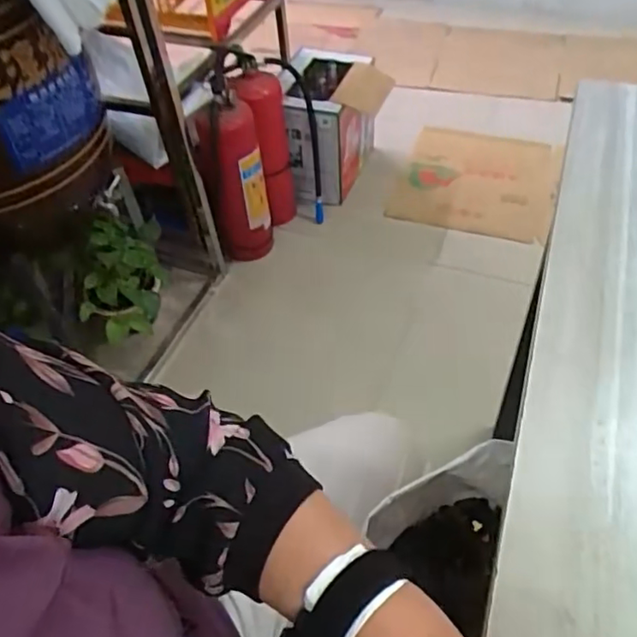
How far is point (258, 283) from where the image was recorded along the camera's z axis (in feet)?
5.101

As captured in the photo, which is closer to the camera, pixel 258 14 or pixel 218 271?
pixel 218 271

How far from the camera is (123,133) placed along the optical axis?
139.6cm

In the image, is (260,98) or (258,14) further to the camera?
(258,14)

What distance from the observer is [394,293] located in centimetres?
151.4

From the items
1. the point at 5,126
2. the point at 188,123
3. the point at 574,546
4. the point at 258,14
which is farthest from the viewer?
the point at 258,14

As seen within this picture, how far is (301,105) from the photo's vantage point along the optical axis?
1591 mm

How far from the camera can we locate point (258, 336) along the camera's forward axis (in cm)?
152.5

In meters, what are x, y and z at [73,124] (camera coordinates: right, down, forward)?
(-0.429, -0.339, 1.046)

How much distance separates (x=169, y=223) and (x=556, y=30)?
63.20 inches

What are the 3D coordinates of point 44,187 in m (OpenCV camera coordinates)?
(-0.485, -0.232, 1.057)

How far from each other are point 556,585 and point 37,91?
984 mm

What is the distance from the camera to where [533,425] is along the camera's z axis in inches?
15.41

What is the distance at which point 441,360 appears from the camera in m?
1.447

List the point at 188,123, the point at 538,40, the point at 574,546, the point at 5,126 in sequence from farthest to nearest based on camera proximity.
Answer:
the point at 538,40, the point at 188,123, the point at 5,126, the point at 574,546

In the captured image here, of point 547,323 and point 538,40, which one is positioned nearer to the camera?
point 547,323

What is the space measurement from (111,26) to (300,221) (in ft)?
2.300

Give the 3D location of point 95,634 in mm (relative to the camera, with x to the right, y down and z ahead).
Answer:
(-86, 122, 231)

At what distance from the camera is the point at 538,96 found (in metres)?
2.003

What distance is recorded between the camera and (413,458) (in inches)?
24.34

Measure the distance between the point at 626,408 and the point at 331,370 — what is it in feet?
3.637

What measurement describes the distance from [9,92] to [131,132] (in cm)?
47.8

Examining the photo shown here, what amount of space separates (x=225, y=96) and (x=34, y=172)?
485 mm
